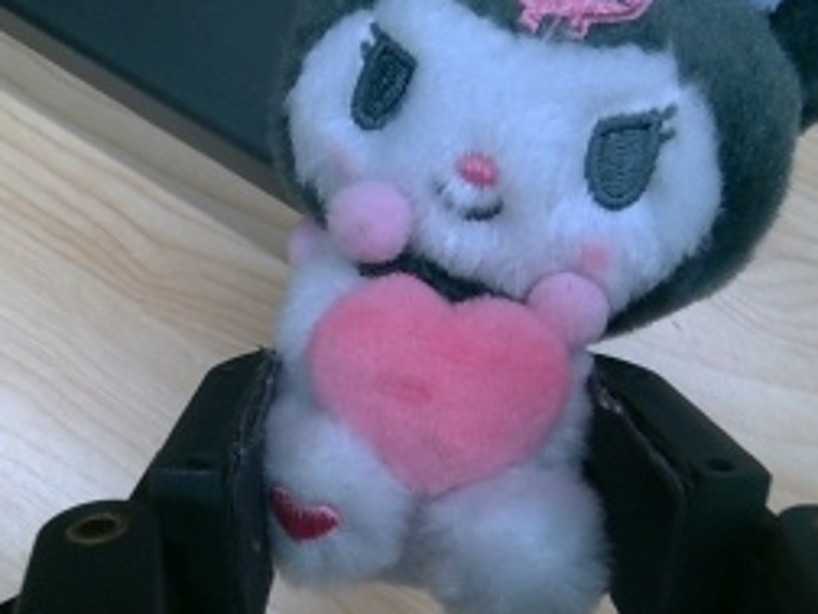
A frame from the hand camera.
Input: How broad is the pink heart located at x=443, y=375?
Output: Roughly 0.025m
